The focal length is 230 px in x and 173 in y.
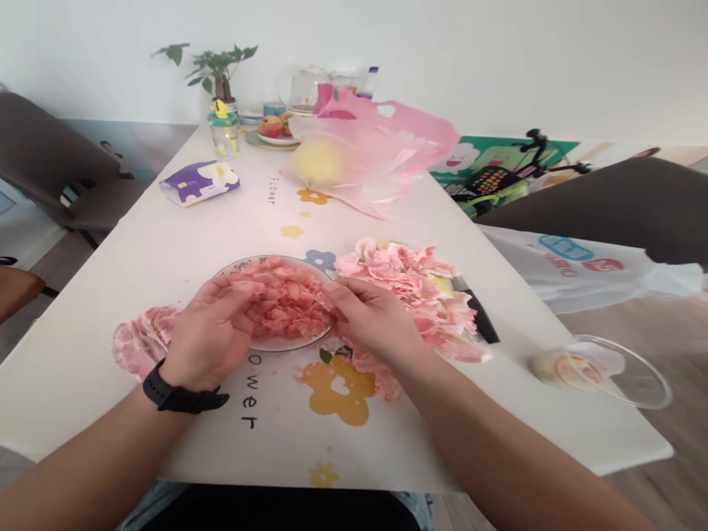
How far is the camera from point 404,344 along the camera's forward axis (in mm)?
243

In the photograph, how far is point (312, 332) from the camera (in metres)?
0.311

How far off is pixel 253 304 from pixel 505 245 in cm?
77.8

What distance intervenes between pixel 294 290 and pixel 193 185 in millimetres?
415

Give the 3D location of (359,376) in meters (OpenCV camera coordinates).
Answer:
(0.005, 0.192, 0.318)

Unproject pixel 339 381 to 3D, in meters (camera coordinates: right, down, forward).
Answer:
(-0.020, 0.198, 0.305)

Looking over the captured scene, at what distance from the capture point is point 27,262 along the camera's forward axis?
71.9 centimetres

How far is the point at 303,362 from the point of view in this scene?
304 mm

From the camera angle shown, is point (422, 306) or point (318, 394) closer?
point (318, 394)

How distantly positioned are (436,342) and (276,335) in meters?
0.218

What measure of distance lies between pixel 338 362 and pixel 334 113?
0.719 m

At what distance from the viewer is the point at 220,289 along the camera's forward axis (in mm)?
233

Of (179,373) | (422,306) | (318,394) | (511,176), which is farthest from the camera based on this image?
(511,176)

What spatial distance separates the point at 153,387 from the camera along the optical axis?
0.147 meters

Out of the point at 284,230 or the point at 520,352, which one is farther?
the point at 284,230

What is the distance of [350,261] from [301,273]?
10.4 cm

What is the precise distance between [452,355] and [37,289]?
110.1 cm

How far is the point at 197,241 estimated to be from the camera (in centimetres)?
38.3

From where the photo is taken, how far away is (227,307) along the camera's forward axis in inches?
7.62

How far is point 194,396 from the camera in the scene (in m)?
0.159

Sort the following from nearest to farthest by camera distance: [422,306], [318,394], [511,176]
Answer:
[318,394] < [422,306] < [511,176]

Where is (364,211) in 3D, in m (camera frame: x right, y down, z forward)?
(0.017, -0.163, 0.565)
